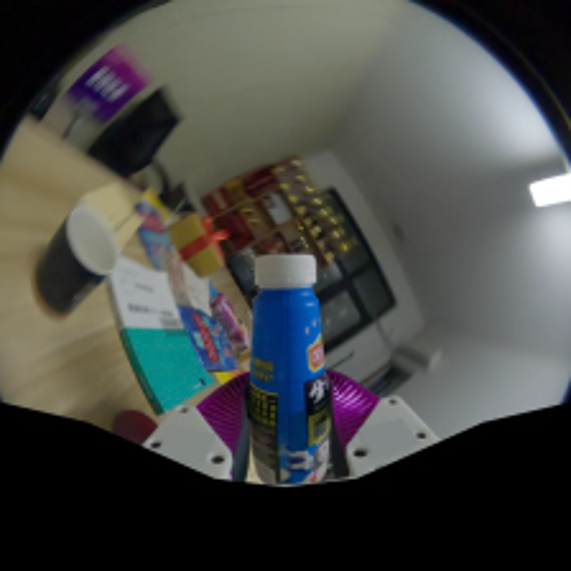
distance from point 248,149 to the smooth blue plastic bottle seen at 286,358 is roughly 283 centimeters
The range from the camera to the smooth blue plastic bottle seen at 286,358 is 10 centimeters.
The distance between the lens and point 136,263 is 34 centimeters.
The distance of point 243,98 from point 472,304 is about 351 centimeters.
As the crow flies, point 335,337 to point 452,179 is 295 centimeters.
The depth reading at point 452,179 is 157 centimeters.
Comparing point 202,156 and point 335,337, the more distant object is point 335,337.
